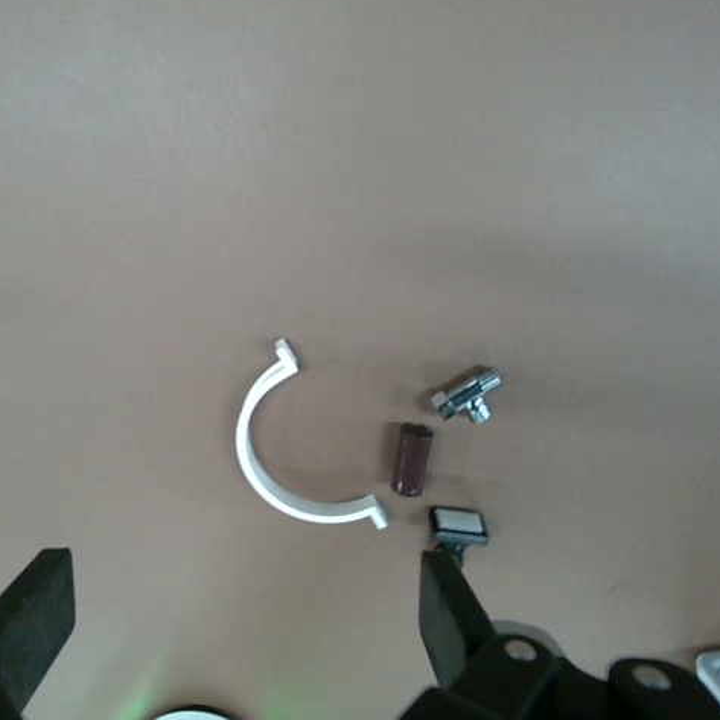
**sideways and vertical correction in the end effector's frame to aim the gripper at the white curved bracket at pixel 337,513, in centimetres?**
You'd move 6.0 centimetres to the right and 11.4 centimetres down.

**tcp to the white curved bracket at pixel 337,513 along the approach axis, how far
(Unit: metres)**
I'd say 0.379 metres.

